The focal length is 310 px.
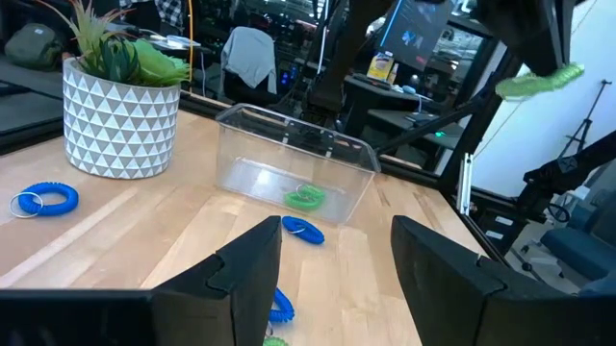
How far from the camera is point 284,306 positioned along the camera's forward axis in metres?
0.288

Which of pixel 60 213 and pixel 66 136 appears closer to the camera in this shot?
pixel 60 213

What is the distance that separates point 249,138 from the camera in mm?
410

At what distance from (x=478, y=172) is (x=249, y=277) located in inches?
124.05

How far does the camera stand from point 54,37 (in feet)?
9.815

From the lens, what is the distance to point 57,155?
40.6 centimetres

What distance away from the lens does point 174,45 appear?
1.904 m

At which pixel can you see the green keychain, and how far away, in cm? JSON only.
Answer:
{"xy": [539, 81], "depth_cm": 23.3}

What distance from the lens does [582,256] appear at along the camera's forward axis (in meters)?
1.902

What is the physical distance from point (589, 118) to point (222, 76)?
3.360 meters

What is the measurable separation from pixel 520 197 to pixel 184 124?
0.852 metres

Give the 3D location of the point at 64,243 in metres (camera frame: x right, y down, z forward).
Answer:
(-0.227, 0.062, 0.285)

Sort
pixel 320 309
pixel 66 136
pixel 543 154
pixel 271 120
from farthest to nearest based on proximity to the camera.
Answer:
1. pixel 543 154
2. pixel 271 120
3. pixel 66 136
4. pixel 320 309

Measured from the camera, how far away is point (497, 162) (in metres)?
2.800

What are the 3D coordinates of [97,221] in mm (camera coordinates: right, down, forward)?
(-223, 47, 323)

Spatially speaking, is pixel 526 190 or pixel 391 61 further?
pixel 391 61

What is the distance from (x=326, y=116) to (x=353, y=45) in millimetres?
165

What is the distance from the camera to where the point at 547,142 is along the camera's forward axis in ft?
9.317
